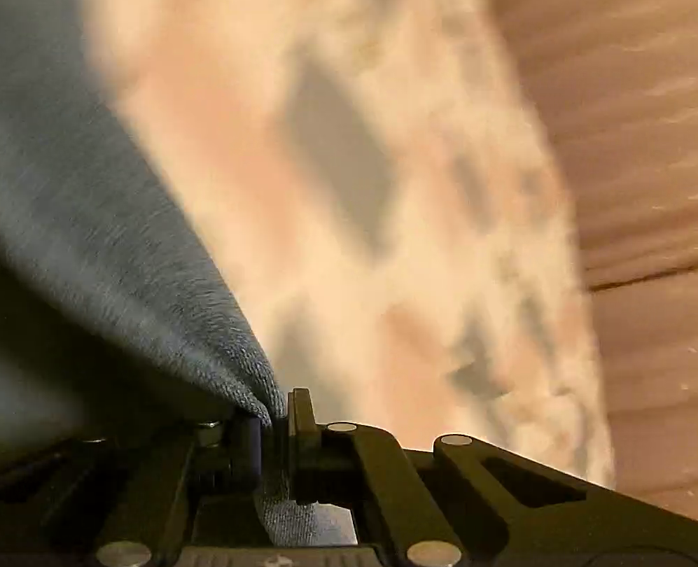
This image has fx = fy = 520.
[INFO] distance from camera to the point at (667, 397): 138.5 cm
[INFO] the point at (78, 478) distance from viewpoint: 7.1 cm
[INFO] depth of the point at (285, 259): 27.9 cm
